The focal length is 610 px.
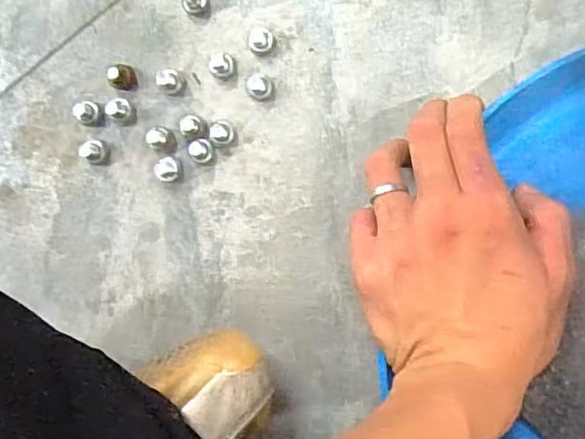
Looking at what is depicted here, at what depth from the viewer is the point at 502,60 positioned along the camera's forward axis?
1.050ft

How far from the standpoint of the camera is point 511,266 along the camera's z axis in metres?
0.268

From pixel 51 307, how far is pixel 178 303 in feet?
0.266

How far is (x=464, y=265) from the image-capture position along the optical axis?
0.270 m

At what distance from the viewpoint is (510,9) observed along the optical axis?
12.59 inches

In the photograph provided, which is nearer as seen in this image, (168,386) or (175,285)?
(168,386)

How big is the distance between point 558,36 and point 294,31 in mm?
138

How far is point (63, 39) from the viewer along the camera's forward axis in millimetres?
357

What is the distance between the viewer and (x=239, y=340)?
283 millimetres

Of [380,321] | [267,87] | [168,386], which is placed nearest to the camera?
[168,386]

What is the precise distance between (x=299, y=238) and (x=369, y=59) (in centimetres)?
10.4

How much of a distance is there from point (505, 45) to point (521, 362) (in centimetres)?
16.3

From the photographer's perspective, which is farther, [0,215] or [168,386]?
[0,215]

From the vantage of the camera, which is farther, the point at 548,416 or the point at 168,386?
the point at 548,416

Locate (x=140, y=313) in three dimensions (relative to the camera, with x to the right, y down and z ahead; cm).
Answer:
(-8.8, 5.4, 35.3)

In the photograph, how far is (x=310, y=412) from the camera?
0.341 metres

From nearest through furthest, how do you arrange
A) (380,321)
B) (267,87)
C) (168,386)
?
(168,386)
(380,321)
(267,87)

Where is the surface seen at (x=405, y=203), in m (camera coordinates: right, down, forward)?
(0.052, -0.007, 0.284)

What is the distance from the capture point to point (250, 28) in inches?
13.35

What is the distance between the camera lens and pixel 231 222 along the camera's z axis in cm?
34.6

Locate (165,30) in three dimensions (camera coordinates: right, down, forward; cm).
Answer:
(-7.2, -10.7, 34.7)

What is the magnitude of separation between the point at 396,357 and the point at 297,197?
4.03 inches

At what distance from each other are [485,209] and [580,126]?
0.268 ft
